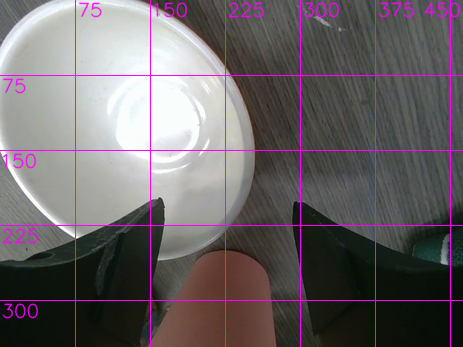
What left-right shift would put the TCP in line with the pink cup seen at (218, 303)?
0.2 inches to the left

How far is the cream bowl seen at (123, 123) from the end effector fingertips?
3.0 inches

